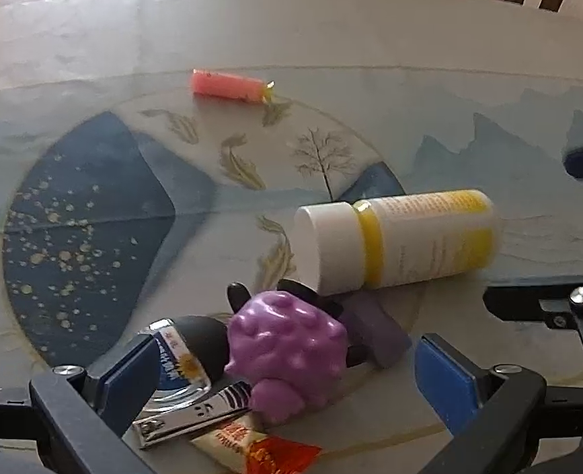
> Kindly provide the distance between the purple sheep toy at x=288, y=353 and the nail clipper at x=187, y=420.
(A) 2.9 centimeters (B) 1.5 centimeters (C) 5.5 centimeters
C
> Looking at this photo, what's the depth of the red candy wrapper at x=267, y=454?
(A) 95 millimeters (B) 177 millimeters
B
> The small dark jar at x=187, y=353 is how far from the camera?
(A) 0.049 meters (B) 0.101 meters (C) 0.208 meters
C
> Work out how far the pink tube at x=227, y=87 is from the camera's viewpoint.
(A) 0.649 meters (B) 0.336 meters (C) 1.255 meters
B
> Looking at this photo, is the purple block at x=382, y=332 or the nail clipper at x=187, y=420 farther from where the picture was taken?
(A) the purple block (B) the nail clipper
A
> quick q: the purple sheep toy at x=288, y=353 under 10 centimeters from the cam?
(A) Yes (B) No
B
